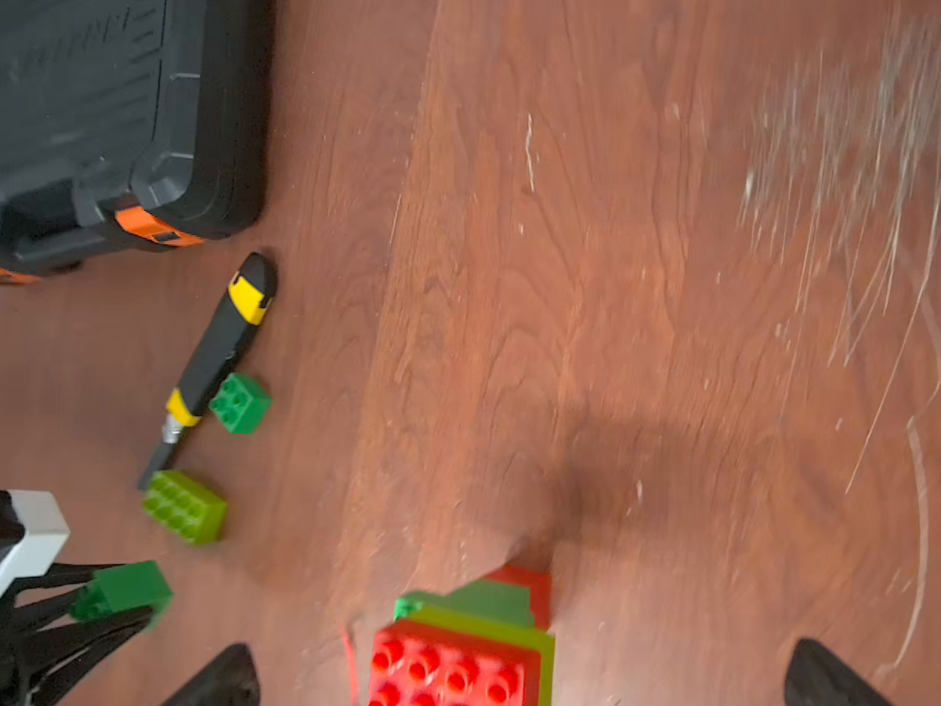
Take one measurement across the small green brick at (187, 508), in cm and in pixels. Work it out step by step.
Actual span ≈ 6.7 cm
Edges: (150, 484), (219, 530)
Span in the image = √((219 - 150)² + (530 - 484)²) = 83 px
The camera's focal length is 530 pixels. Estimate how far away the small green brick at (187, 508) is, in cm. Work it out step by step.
Distance = focal length × actual span / span in the image = 530 × 6.7 / 83 = 42.8 cm
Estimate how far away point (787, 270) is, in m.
0.294
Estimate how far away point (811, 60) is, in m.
0.303
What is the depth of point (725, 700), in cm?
28.0
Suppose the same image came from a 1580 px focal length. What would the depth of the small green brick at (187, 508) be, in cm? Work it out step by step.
Distance = focal length × actual span / span in the image = 1580 × 6.7 / 83 = 127.5 cm
